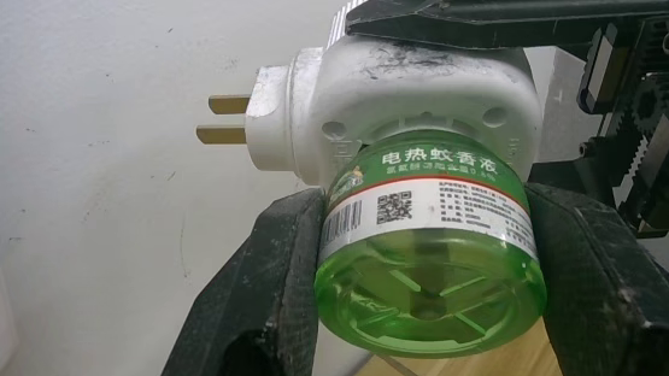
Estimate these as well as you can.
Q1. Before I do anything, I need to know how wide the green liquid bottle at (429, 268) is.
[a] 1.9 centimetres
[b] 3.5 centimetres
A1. b

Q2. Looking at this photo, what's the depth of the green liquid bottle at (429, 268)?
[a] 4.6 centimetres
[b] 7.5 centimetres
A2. b

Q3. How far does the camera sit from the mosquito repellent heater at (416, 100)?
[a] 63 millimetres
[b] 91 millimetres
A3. b

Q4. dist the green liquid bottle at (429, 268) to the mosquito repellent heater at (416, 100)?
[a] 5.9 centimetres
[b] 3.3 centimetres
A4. b

